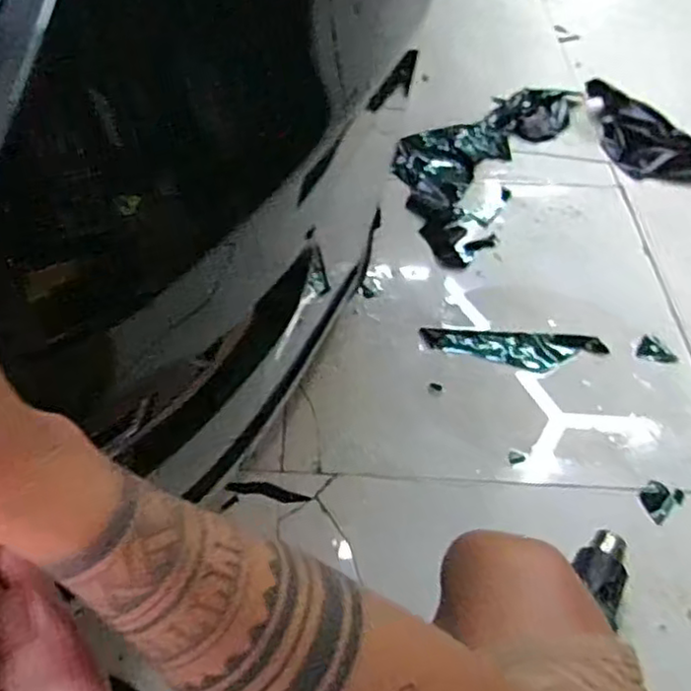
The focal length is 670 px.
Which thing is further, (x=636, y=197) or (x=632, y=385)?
(x=636, y=197)

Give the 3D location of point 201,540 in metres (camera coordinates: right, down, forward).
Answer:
(-0.048, 0.062, 0.226)

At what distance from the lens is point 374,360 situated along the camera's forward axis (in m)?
1.04

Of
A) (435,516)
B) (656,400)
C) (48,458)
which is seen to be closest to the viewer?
(48,458)

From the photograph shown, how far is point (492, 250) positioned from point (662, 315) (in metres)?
0.29

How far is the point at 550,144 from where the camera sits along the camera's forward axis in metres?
1.45

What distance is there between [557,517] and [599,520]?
0.05m

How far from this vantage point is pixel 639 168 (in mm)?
1371

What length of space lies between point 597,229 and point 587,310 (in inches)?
7.61

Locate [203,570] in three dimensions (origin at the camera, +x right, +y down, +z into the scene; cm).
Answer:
(-4.6, 7.0, 22.2)

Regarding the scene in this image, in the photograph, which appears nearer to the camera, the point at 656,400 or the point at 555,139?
the point at 656,400

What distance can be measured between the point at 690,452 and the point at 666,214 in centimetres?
50.2

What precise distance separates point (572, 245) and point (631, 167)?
27.6 cm

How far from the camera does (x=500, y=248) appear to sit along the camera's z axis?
121.4 cm

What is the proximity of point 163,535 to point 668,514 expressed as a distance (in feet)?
2.84

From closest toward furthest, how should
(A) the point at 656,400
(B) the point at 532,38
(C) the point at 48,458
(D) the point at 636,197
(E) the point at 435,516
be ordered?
1. (C) the point at 48,458
2. (E) the point at 435,516
3. (A) the point at 656,400
4. (D) the point at 636,197
5. (B) the point at 532,38

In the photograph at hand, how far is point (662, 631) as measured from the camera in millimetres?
852

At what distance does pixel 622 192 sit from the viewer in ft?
4.37

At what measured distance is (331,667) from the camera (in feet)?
0.78

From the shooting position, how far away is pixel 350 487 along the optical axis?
0.92 meters

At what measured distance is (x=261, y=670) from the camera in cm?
23.1

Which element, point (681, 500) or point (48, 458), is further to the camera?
point (681, 500)

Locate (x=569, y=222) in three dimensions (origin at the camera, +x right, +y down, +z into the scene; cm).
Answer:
(40.6, -23.5, 126.5)
